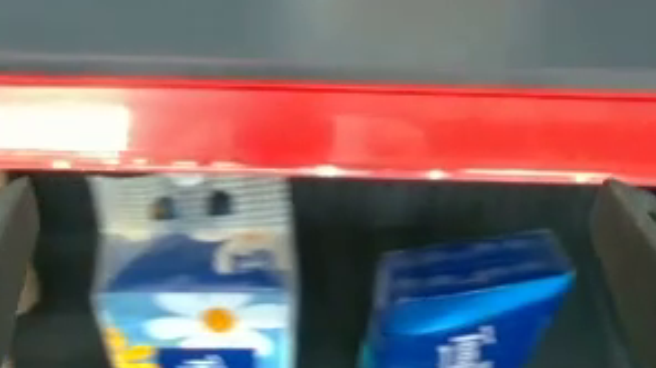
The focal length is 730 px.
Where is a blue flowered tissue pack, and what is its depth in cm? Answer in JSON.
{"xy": [196, 273], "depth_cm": 48.2}
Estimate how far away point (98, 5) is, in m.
0.320
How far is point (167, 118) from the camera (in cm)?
29.0
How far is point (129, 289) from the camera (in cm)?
47.7
